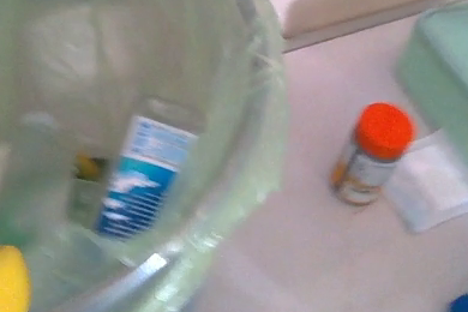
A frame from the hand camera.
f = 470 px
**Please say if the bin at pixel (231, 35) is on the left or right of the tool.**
left

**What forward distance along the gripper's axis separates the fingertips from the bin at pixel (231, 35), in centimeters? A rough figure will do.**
16

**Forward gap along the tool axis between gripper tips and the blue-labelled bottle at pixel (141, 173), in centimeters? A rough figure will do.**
17

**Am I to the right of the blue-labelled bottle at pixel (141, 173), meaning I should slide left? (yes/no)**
yes

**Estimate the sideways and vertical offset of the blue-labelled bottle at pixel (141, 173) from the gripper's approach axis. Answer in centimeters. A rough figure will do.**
left 7 / down 10

